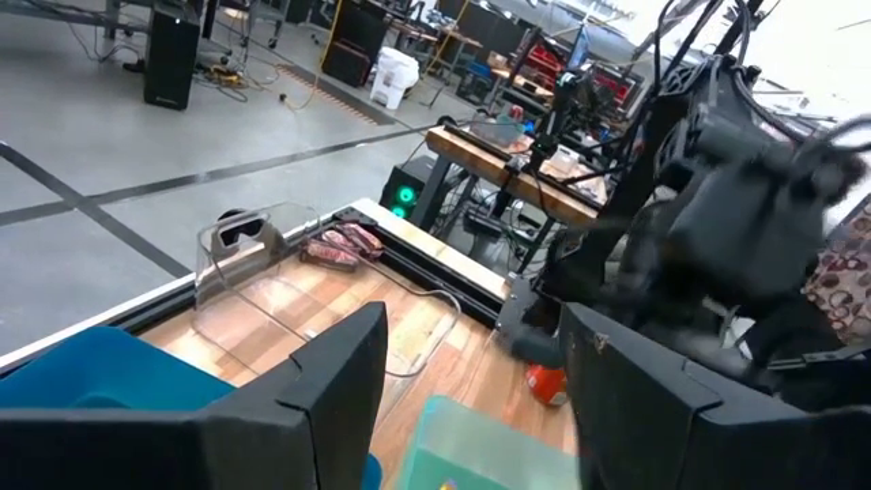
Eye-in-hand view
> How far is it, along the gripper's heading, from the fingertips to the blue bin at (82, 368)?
7.4 in
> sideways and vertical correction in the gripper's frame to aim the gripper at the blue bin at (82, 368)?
left: 11.3 in, down: 5.8 in
